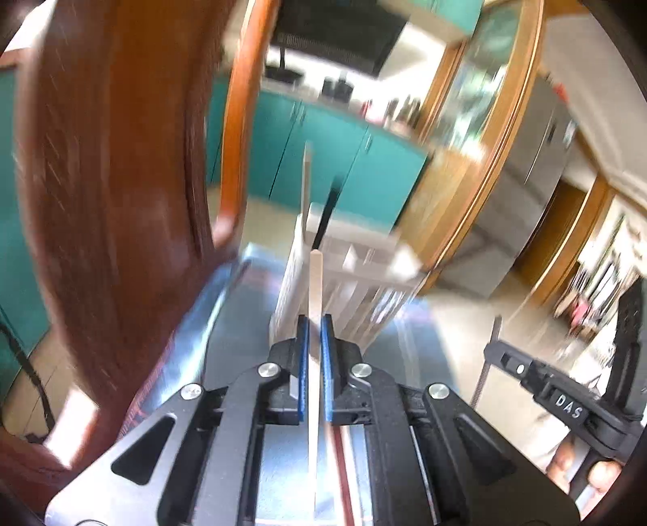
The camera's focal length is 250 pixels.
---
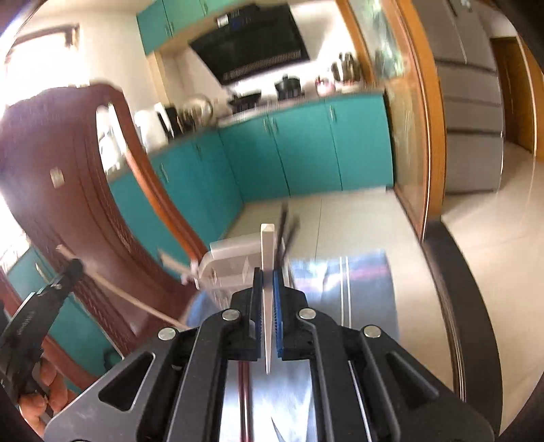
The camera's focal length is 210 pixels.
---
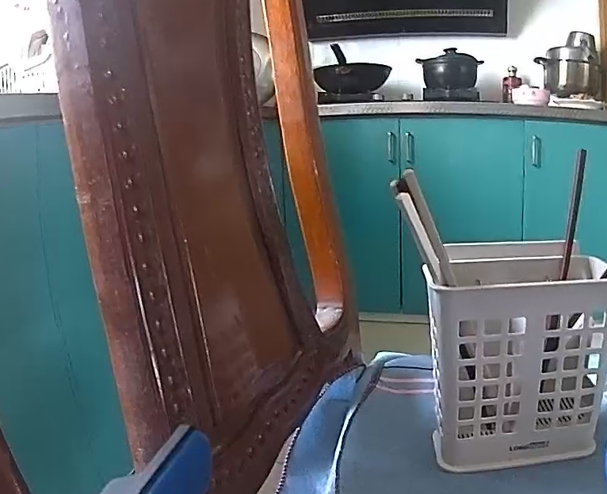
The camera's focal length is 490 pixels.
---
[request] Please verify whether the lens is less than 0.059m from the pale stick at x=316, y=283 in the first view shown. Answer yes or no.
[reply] No.
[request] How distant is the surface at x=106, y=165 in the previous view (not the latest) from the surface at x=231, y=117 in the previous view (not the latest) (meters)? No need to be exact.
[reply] It's about 1.01m.
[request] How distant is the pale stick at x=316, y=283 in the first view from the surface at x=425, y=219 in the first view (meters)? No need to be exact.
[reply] Approximately 1.33m.
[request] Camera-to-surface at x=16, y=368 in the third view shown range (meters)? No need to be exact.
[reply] The surface at x=16, y=368 in the third view shown sits about 0.67m away.
